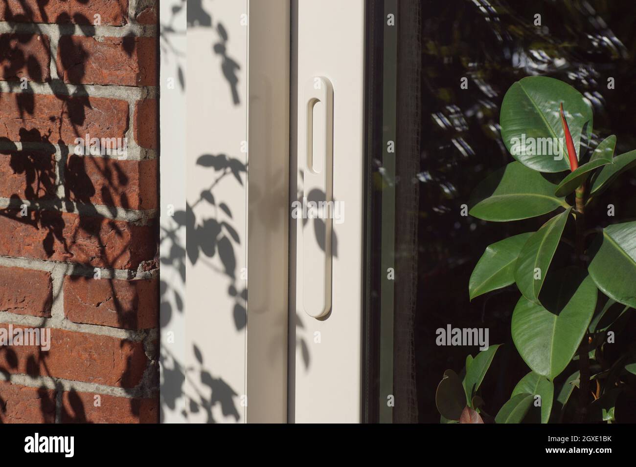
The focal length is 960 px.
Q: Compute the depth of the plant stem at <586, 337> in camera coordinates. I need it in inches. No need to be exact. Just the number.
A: 40
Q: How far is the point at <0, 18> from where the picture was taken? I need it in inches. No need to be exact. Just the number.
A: 45
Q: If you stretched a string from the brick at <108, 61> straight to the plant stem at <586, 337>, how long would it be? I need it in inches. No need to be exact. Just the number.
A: 24
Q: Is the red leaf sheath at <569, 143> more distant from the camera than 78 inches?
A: no
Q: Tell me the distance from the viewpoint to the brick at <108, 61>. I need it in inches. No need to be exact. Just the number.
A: 43
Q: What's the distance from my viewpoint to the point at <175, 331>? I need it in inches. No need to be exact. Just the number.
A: 44
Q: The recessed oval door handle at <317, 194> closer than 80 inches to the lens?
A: yes
